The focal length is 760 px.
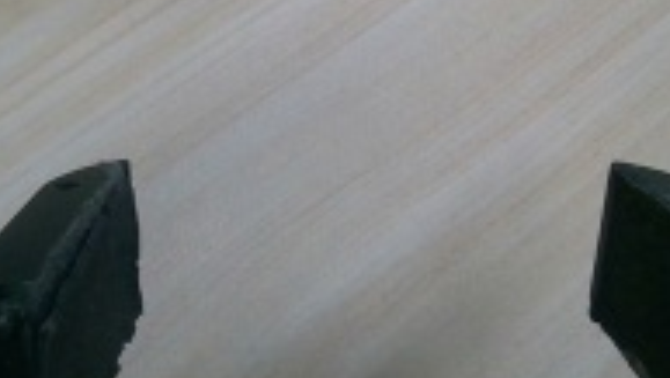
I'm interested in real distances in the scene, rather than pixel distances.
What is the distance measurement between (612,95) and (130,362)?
0.384 feet

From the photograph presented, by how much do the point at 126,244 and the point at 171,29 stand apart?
3.21 inches

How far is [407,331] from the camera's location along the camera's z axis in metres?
0.14

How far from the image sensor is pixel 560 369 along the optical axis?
141 millimetres

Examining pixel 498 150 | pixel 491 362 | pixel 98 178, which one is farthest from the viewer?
pixel 498 150

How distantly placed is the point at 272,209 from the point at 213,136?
0.02 metres

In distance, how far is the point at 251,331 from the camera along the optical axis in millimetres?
136

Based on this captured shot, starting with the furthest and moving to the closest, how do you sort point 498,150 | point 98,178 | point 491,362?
1. point 498,150
2. point 491,362
3. point 98,178

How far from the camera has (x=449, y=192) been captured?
154 millimetres

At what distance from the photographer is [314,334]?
138mm

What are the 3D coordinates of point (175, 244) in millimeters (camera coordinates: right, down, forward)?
(-30, 10, 141)

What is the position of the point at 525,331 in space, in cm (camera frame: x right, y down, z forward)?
(3.5, 2.7, 14.3)

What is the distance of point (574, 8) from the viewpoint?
7.08 inches

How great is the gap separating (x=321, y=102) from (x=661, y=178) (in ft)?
0.26

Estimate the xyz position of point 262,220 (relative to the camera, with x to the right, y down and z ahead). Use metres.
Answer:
(-0.014, 0.006, 0.146)

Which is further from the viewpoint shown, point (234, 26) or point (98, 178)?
point (234, 26)

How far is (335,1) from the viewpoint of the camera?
0.562 ft

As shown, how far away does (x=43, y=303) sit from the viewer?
0.222ft

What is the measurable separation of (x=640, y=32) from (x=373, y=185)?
0.257 feet

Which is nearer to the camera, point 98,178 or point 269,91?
point 98,178

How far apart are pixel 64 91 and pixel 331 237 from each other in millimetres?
63

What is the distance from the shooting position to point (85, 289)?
0.08 m
